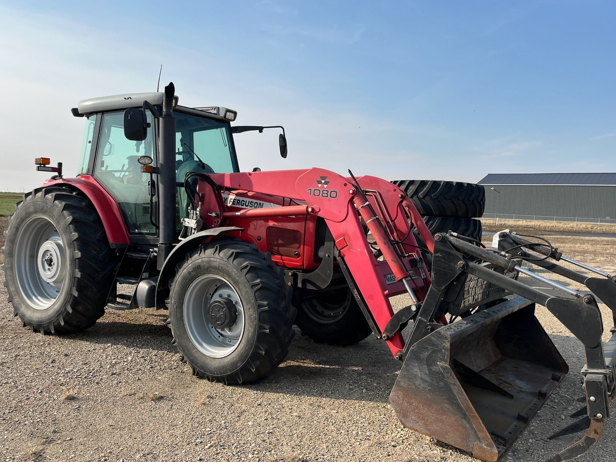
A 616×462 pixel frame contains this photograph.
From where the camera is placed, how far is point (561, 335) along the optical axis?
6432 millimetres

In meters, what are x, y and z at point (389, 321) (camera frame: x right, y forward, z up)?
(0.61, 3.82, -0.68)

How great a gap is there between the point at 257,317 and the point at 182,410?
2.87 ft

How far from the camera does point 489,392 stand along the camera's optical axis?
3.97m

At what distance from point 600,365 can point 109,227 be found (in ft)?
15.5

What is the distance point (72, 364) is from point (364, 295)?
2876mm

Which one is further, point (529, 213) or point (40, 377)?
point (529, 213)

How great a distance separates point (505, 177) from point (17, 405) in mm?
44998

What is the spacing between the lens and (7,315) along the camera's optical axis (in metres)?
6.68

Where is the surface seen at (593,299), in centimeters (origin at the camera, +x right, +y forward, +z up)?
(169, 298, -41)

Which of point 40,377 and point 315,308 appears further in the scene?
point 315,308

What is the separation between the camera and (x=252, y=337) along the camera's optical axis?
4.07m

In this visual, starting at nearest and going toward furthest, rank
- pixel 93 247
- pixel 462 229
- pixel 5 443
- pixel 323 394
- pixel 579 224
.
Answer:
pixel 5 443 < pixel 323 394 < pixel 93 247 < pixel 462 229 < pixel 579 224

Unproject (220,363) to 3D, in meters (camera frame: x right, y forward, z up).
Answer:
(-0.74, 4.28, -1.11)

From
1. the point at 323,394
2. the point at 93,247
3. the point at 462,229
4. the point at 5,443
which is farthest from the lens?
the point at 462,229

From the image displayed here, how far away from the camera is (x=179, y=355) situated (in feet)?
16.6

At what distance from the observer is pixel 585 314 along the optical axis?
2969 mm

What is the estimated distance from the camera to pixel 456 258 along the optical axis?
3.47 metres

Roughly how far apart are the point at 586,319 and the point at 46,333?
17.7ft

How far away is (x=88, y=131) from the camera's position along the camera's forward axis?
6.16 metres

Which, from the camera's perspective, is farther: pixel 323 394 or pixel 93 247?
pixel 93 247

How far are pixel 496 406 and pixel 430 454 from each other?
0.84 metres

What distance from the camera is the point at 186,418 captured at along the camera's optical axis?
3.69 m
